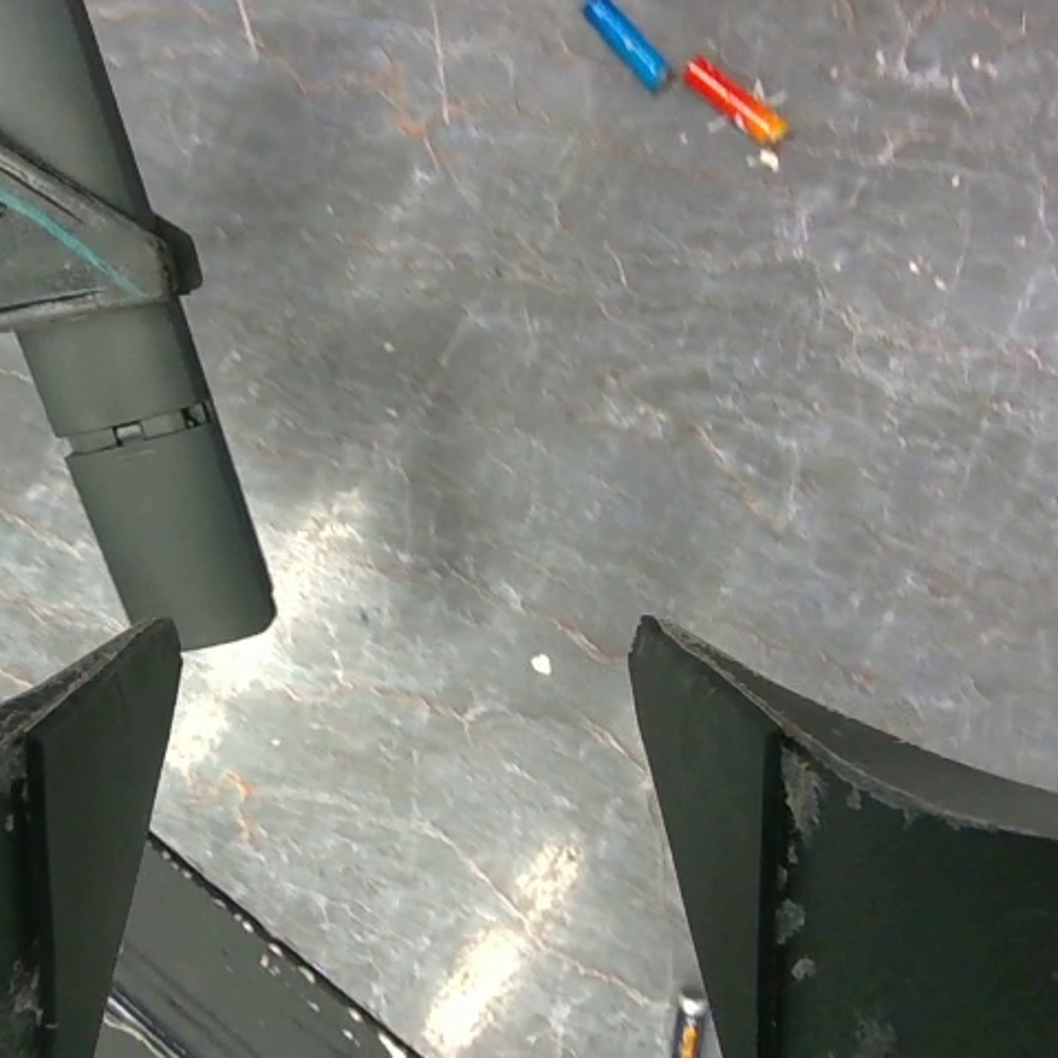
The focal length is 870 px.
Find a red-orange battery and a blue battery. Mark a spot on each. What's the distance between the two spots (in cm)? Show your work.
Red-orange battery: pixel (761, 122), depth ≈ 30.5 cm
Blue battery: pixel (620, 31), depth ≈ 31.6 cm
Gap across the image ≈ 6.1 cm
Depth gap = 31.6 - 30.5 = 1.1 cm
Distance = √(gap across the image² + depth gap²) = √(6.1² + 1.1²) = 6.2 cm
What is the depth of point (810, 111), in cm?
31.0
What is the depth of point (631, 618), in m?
0.316
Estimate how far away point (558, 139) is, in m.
0.329
